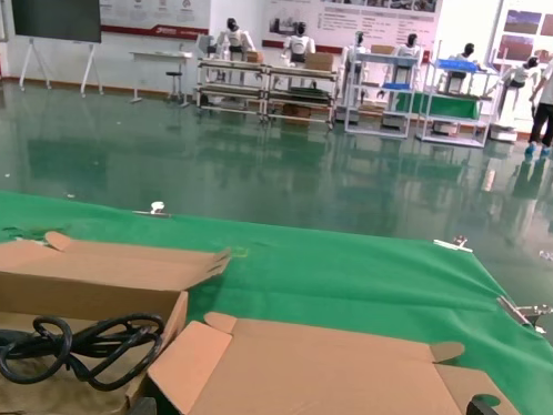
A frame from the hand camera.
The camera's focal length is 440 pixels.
How much distance separates the camera from the spot at 436,18? Use meters. 6.23 m.
Work out how far the spot at 421,11 is from the camera's viewpoint. Use meters. 6.24 m.
The spot at 403,12 is how far from the spot at 421,11? Use meters. 0.25 m.
does the camera sit more than 10 m from the spot at 354,49
Yes or no? No.
When you look at this picture and think about how far things are from the camera, which would you say is nearer, the spot at 252,209 or the spot at 403,12? The spot at 252,209.
What is the distance between the camera and the spot at 273,403? Use meters. 0.37 m.
What's the straight distance from the spot at 273,403 over to the spot at 11,122? Use meters. 5.52 m.
